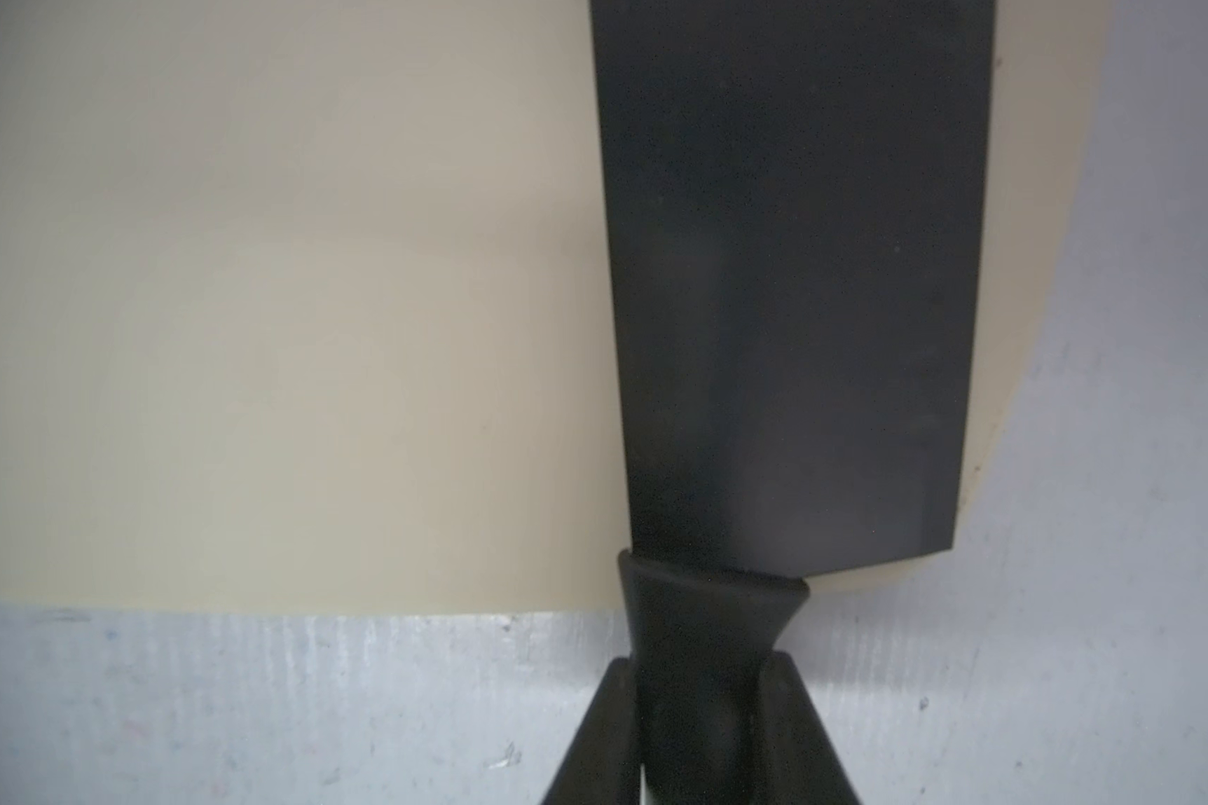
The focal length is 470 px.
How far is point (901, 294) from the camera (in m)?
0.091
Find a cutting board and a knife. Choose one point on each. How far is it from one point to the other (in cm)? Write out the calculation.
Cutting board: pixel (248, 291), depth ≈ 8.4 cm
Knife: pixel (787, 255), depth ≈ 8.8 cm
Offset across the image ≈ 9.8 cm
Depth offset = 8.8 - 8.4 = 0.4 cm
Straight-line distance = √(offset across the image² + depth offset²) = √(9.8² + 0.4²) = 9.8 cm
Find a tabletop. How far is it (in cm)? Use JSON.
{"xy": [248, 707], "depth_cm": 9.9}
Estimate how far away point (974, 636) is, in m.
0.104
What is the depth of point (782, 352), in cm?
9.1
